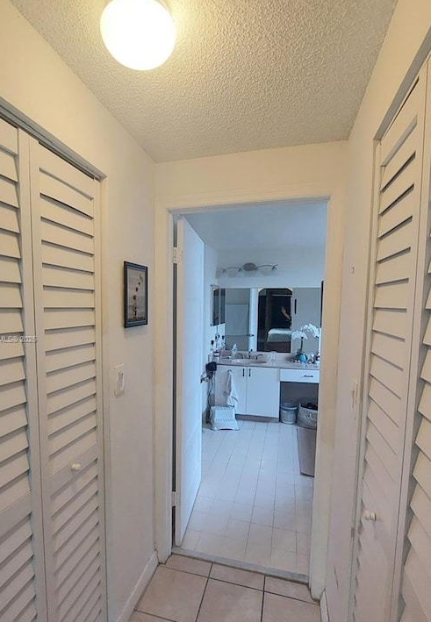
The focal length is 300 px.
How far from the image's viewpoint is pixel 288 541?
1.88 metres

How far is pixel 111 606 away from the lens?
48.8 inches

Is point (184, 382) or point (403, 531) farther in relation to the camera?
point (184, 382)

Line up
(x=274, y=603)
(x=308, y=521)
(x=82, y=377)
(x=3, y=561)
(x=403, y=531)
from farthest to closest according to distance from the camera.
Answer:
(x=308, y=521) > (x=274, y=603) > (x=82, y=377) > (x=3, y=561) > (x=403, y=531)

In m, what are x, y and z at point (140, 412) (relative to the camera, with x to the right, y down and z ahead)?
(-0.39, 0.54, 1.52)

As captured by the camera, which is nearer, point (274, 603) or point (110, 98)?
point (110, 98)

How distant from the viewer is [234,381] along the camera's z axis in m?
3.94

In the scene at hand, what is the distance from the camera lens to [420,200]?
70cm

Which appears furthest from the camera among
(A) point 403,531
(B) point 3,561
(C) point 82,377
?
(C) point 82,377

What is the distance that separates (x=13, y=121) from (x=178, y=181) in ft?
2.98

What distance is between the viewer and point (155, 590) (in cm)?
151

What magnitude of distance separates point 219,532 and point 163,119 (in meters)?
2.42

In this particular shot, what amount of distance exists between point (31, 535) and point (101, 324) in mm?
747

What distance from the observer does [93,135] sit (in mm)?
1195

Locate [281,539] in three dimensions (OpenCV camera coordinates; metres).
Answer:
(0.44, 1.54, 1.89)

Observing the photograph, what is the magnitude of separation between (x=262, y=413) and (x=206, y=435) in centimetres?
84

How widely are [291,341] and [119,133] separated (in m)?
3.60

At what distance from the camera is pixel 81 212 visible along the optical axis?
1.15m

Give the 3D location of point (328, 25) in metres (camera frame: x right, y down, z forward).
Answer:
(0.31, -0.78, 0.93)

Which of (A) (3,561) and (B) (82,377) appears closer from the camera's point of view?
(A) (3,561)

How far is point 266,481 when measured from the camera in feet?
8.44

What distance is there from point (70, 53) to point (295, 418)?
3961mm

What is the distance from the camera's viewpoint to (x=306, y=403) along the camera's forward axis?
3930 mm
